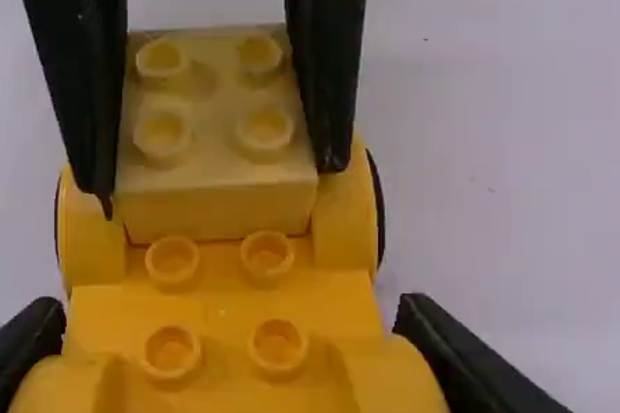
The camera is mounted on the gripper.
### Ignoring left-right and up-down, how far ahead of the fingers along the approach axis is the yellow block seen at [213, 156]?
1.0 centimetres.

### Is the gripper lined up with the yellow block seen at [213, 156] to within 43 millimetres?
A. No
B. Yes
B. Yes

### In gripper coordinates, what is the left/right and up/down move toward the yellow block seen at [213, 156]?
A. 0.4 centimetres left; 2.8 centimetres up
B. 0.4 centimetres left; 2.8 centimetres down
A. 0.4 centimetres left; 2.8 centimetres up

